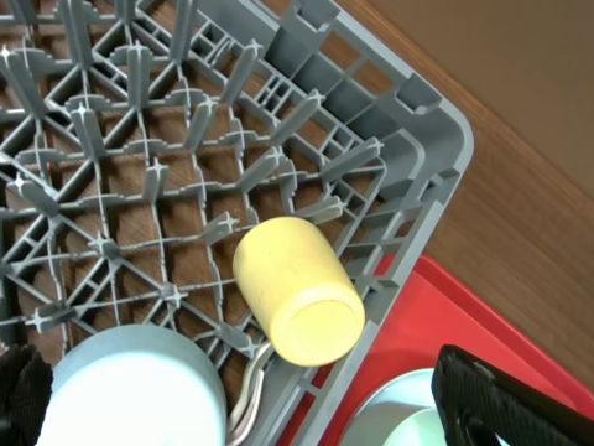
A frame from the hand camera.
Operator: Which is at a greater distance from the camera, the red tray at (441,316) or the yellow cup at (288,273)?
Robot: My answer is the red tray.
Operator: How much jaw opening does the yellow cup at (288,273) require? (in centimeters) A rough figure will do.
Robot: It's about 6 centimeters across.
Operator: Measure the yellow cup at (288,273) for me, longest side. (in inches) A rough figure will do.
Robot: About 4 inches.
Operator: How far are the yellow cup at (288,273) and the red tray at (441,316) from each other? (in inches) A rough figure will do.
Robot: About 9 inches apart.
